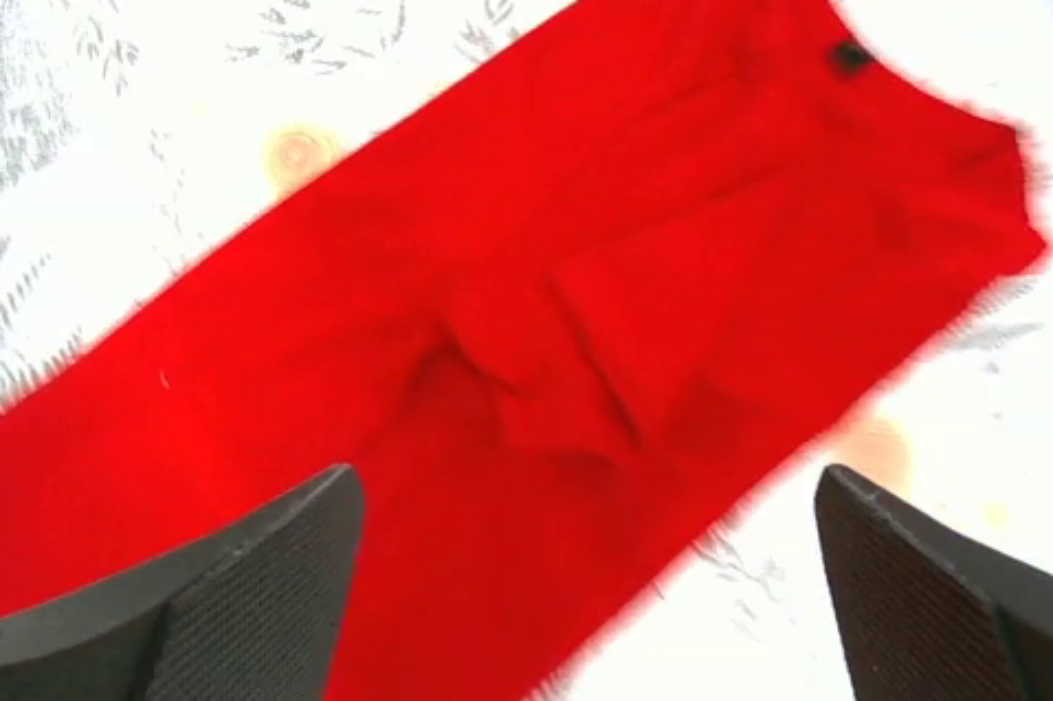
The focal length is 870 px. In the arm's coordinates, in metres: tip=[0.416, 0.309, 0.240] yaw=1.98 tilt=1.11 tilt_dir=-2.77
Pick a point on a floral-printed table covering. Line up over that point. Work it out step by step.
Floral-printed table covering: at (150, 27)
Going straight down, the gripper lands at: (549, 541)
Offset right in the image ~ -0.190 m
Offset up in the image ~ 0.231 m
Image right, in the arm's axes = (cos(yaw), sin(yaw)) = (cos(1.98), sin(1.98)) = (-0.398, 0.917)
Image up, in the arm's axes = (-sin(yaw), cos(yaw)) = (-0.917, -0.398)
Move = offset right * image right + offset up * image up = -0.190 * (-0.398, 0.917) + 0.231 * (-0.917, -0.398) = (-0.136, -0.266) m
Target = tip + move = (0.416, 0.309) + (-0.136, -0.266) = (0.280, 0.043) m
Length of the move = sqrt((-0.136)**2 + (-0.266)**2) = 0.299 m
Already lined up (within 0.02 m)? 0.299 >= 0.02, so no
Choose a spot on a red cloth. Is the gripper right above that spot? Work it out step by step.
Red cloth: at (585, 295)
Going straight down, the gripper lands at: (549, 541)
Offset right in the image ~ 0.014 m
Offset up in the image ~ 0.104 m
Image right, in the arm's axes = (cos(yaw), sin(yaw)) = (cos(1.98), sin(1.98)) = (-0.398, 0.917)
Image up, in the arm's axes = (-sin(yaw), cos(yaw)) = (-0.917, -0.398)
Move = offset right * image right + offset up * image up = 0.014 * (-0.398, 0.917) + 0.104 * (-0.917, -0.398) = (-0.101, -0.029) m
Target = tip + move = (0.416, 0.309) + (-0.101, -0.029) = (0.315, 0.280) m
Length of the move = sqrt((-0.101)**2 + (-0.029)**2) = 0.105 m
Lined up (within 0.02 m)? 0.105 >= 0.02, so no
